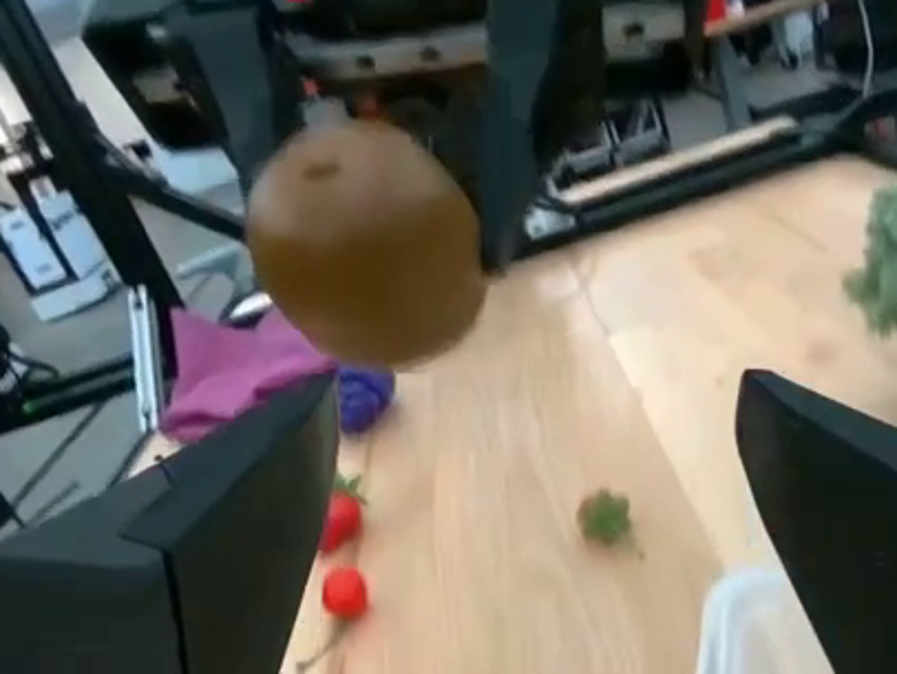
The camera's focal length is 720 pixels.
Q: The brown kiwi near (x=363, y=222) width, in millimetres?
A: ~48 millimeters
